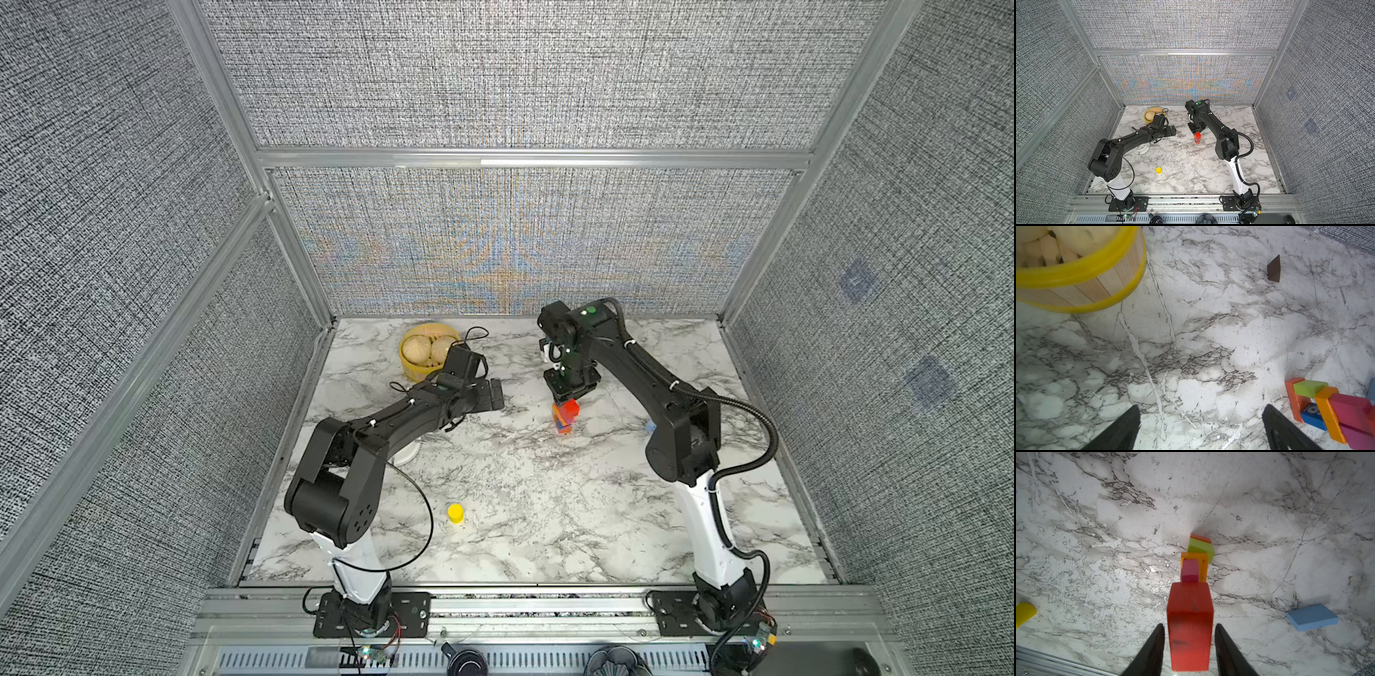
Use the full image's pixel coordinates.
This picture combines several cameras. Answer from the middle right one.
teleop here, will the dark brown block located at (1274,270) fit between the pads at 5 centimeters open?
Yes

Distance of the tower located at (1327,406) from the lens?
It's about 16 centimeters away.

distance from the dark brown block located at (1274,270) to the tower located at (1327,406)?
About 21 centimeters.

